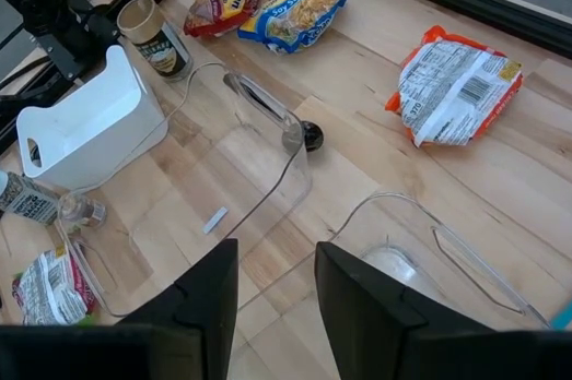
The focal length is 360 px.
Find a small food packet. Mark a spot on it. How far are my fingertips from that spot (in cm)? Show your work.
Where the fingertips would meet: pixel (280, 255), depth ≈ 10.9 cm
Small food packet: pixel (459, 82), depth ≈ 35.7 cm
Forward = object depth − fingertip depth = 35.7 − 10.9 = 24.8 cm
Right of the fingertips ≈ 20.7 cm
Down from the fingertips ≈ -13.4 cm
Straight-line distance = √(forward² + right² + down²) = √(24.8² + 20.7² + (-13.4)²) = 35.0 cm
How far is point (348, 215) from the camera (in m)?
0.388
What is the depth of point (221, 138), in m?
0.485
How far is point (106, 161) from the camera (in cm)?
49.8
